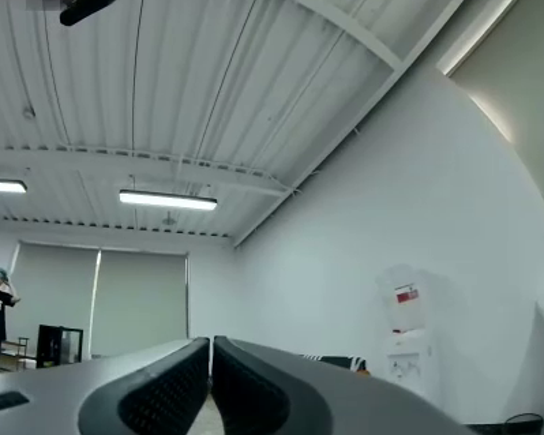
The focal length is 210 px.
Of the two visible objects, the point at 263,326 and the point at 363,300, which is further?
the point at 263,326

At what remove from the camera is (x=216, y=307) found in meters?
3.439

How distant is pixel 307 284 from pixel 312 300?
20.7cm

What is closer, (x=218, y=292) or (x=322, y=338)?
(x=322, y=338)

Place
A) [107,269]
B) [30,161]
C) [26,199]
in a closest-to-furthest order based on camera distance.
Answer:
[30,161]
[26,199]
[107,269]

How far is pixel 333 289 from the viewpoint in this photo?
2.140m

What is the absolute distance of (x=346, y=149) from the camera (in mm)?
2253

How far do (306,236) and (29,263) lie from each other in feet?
15.496

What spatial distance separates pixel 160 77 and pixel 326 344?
2981 mm

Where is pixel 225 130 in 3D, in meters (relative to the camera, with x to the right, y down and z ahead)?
(-0.436, -0.894, 1.999)

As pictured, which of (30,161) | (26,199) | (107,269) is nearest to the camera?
(30,161)

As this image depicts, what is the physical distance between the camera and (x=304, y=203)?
2721mm

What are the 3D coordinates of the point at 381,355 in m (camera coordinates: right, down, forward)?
(0.997, 1.123, 1.534)

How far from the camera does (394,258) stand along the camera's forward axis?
167.7 cm

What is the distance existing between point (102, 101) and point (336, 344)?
3222 mm

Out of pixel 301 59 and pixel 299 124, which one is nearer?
pixel 301 59

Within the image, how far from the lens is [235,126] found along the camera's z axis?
6.518ft

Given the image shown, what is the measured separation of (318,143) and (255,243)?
1989 millimetres

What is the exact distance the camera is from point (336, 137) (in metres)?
2.121

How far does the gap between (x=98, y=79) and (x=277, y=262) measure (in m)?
2.982

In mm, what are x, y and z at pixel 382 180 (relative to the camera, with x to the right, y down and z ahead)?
(1008, -339, 1874)

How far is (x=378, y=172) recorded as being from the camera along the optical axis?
191.5cm

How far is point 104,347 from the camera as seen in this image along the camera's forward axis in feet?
7.280
